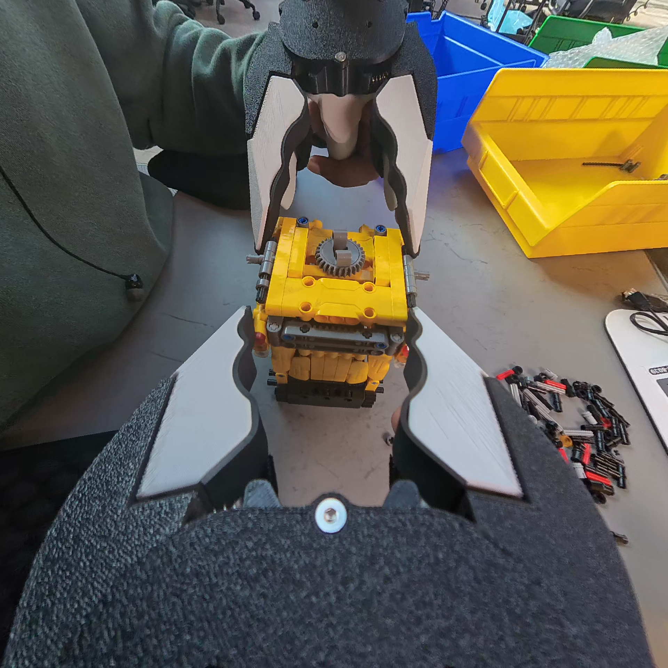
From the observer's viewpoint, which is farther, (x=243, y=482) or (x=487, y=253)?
(x=487, y=253)

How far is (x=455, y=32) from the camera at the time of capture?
460 millimetres

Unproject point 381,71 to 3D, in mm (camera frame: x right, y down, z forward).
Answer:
(28, -156, 167)

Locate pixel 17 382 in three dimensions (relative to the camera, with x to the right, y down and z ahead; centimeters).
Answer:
(-18.5, 2.9, 16.4)

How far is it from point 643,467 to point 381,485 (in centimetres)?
20.4

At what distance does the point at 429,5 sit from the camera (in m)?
2.933

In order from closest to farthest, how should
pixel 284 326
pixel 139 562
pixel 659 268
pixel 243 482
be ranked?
pixel 139 562 → pixel 243 482 → pixel 284 326 → pixel 659 268

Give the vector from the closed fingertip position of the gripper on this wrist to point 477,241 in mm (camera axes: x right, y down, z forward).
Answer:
(171, -96, 181)

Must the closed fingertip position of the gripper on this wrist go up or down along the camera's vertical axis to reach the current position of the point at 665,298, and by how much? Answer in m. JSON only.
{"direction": "up", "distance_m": 0.023}

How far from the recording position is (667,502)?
202 mm

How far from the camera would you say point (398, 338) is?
143 millimetres

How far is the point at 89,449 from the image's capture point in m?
0.175

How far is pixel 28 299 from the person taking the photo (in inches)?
6.42

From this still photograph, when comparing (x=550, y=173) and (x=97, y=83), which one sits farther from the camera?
(x=550, y=173)

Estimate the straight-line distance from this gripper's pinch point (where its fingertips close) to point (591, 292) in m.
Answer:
0.322

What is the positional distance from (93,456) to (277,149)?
21.6 centimetres

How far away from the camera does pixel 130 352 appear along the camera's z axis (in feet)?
0.755

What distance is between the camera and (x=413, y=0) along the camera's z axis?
6.524 ft

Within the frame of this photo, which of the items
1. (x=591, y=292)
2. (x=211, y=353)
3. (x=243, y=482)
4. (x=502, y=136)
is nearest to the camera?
(x=243, y=482)

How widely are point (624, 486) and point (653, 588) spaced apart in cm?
5.7

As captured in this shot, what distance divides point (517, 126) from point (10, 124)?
50.8cm

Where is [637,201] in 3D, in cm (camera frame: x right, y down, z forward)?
(27.5, -12.0, 25.4)

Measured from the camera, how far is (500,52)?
16.61 inches

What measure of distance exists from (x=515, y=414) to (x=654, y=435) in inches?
10.47

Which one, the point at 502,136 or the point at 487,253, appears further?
the point at 502,136

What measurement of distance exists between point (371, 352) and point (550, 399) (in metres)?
0.192

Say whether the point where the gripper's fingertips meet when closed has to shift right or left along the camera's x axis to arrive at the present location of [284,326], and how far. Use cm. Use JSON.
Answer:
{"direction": "left", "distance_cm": 2.5}
